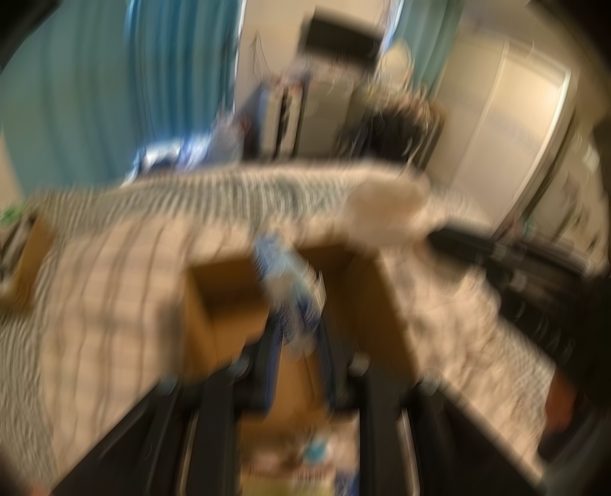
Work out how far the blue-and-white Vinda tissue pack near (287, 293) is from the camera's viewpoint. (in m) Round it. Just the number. 0.11
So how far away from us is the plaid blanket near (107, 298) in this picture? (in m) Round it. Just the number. 0.23
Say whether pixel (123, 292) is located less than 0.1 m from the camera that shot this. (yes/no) no
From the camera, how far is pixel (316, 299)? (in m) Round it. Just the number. 0.11
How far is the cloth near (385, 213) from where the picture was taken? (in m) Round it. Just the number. 0.14
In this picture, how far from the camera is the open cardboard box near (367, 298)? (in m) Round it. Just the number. 0.29
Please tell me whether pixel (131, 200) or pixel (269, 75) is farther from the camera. pixel (269, 75)
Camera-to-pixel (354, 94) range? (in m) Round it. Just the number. 1.76
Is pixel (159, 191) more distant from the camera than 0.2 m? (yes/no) yes
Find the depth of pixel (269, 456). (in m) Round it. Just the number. 0.21
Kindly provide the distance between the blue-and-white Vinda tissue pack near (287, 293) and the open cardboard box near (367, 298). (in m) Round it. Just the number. 0.21
